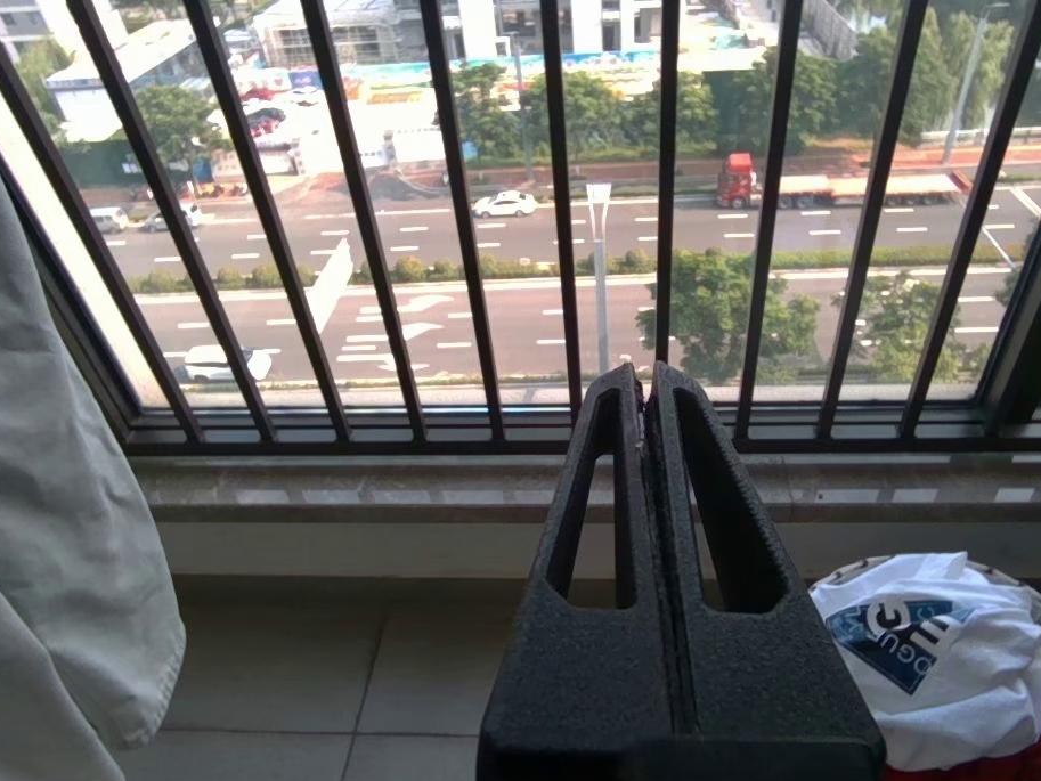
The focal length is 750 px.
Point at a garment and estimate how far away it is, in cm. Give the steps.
Location: (943, 642)
Endpoints: (903, 556), (994, 756)
Size in the image = sqrt((994 - 903)**2 + (756 - 556)**2) = 220 px
Physical size ~ 23.8 cm
Depth = focal length * physical size / size in the image = 750 * 23.8 / 220 = 81.1 cm
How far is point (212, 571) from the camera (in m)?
1.335
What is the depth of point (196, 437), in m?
1.210
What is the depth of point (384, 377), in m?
1.170
